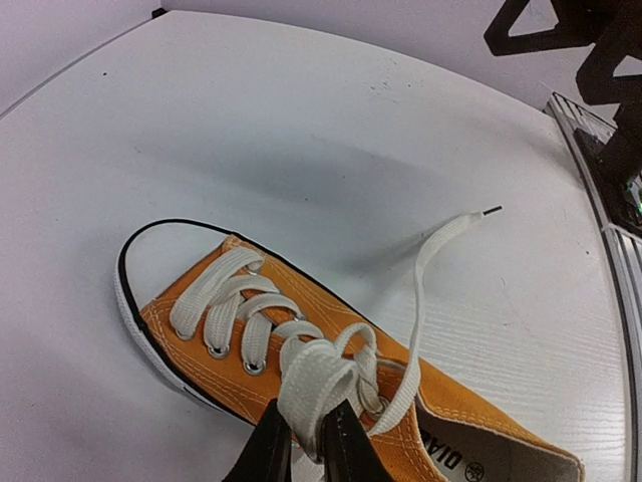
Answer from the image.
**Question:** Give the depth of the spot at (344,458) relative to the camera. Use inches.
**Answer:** roughly 2.4 inches

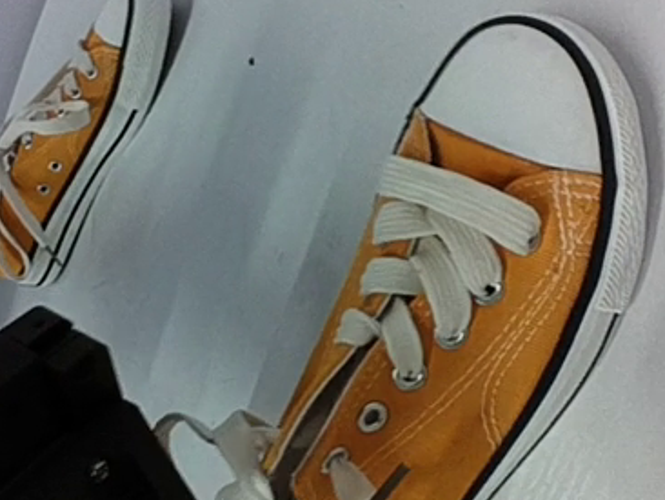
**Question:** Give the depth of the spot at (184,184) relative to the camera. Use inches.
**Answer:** roughly 13.8 inches

